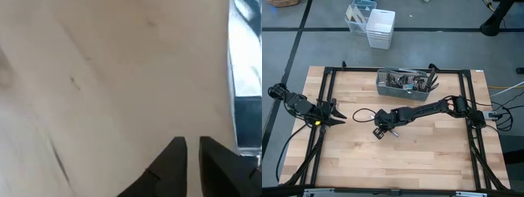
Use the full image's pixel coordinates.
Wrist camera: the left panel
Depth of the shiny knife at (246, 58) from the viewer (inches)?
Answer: 5.1 inches
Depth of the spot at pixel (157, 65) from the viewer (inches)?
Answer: 6.0 inches
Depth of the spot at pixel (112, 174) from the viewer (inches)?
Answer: 6.2 inches
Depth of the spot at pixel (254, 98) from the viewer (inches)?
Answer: 4.9 inches
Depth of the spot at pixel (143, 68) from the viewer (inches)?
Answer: 6.2 inches
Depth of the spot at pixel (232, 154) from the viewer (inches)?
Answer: 3.2 inches
